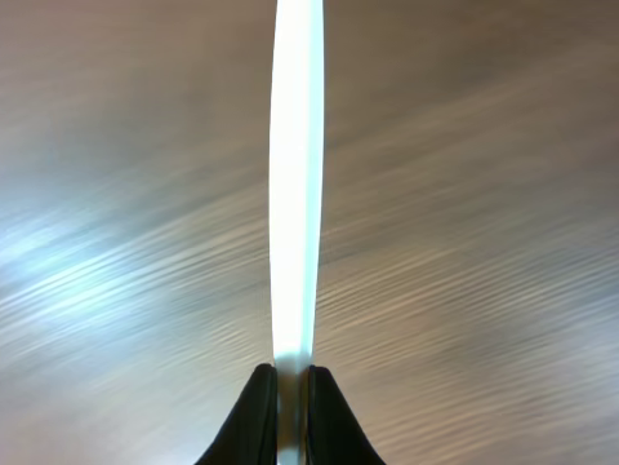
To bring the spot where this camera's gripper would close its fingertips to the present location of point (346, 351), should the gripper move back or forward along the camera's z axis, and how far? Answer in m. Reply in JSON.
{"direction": "forward", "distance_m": 0.086}

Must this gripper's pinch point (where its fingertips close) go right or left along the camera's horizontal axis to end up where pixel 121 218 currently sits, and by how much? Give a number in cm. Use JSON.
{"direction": "left", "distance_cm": 7.8}

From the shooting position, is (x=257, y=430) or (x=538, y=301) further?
(x=538, y=301)

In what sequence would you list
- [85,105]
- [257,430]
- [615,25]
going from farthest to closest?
[85,105], [615,25], [257,430]

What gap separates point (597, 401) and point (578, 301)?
4.4 cm

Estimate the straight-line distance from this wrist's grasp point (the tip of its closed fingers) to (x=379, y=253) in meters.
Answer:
0.088

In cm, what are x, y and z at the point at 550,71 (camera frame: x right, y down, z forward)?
(8.8, -5.8, 15.5)

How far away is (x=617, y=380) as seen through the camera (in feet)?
0.568

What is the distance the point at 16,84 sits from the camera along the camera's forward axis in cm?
17.2

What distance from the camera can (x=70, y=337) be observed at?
0.629 ft

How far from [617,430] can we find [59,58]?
0.278 metres

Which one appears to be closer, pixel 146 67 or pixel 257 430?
pixel 257 430

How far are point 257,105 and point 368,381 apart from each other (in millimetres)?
125

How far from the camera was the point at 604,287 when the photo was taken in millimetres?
167

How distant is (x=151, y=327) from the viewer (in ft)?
0.614

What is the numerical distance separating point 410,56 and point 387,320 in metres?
0.105

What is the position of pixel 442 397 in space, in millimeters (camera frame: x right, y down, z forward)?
(57, 70, 181)

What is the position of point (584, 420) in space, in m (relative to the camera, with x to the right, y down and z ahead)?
(0.114, 0.078, 0.177)

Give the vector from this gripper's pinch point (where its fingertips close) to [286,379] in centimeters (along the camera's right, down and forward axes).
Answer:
(0.0, -0.4, -0.7)

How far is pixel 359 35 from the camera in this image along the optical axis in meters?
0.158

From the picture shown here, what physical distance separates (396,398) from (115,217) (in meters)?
0.145

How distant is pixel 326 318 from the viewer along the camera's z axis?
0.179 m

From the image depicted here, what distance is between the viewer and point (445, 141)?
0.532ft

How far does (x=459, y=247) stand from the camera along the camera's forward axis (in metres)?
0.169

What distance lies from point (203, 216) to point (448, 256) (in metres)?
0.102

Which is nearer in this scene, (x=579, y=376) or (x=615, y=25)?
(x=615, y=25)

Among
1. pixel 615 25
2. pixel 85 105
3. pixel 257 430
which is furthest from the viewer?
pixel 85 105
